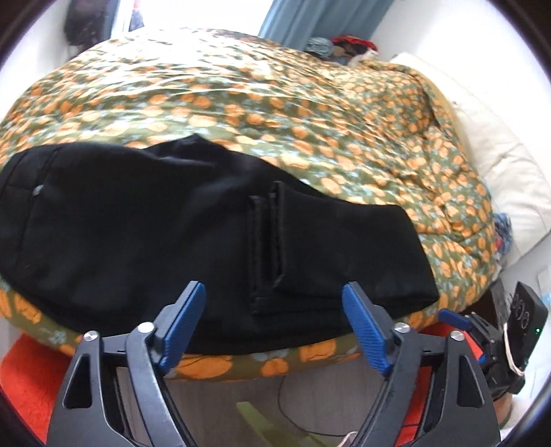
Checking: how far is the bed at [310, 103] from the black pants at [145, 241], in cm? 58.7 cm
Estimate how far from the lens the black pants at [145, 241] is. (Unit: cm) 17.3 cm
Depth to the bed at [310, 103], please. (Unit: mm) 552 mm
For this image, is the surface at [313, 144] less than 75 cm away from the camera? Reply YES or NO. YES
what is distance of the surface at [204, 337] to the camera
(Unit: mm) 157 mm
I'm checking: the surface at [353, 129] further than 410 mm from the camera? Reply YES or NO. YES
